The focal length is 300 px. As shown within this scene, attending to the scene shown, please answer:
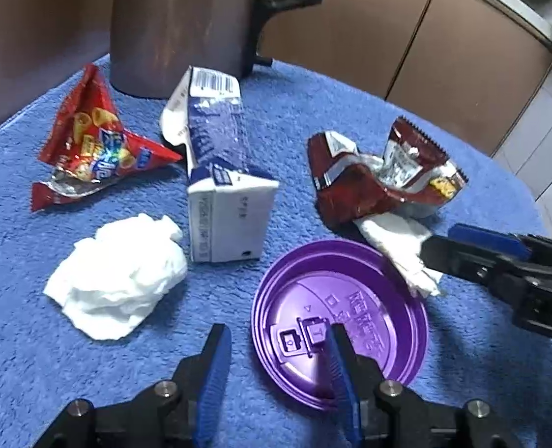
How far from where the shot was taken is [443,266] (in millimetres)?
141

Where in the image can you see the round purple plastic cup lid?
[339,316]

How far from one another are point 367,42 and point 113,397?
100.2 cm

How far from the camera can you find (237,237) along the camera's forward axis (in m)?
0.138

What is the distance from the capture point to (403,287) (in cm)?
14.4

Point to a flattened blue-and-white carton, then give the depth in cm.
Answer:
[221, 177], 12.0 cm

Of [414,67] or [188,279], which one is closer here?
[188,279]

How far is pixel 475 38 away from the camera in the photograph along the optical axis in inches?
24.91

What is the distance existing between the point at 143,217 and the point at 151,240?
1.5 cm

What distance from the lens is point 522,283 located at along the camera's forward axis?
0.293 feet

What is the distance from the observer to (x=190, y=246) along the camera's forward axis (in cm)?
14.2

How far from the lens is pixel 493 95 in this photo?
28.84 inches

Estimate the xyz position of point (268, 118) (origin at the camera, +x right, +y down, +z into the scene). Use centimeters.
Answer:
(-0.7, -9.1, 24.8)

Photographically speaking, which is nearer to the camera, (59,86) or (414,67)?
(59,86)

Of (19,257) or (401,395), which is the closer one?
(401,395)

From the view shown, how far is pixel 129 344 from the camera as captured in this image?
0.116 meters

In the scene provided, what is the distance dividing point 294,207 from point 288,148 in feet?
0.200

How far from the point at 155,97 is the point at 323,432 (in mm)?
280

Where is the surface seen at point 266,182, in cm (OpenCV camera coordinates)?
(-0.4, -1.7, 12.1)
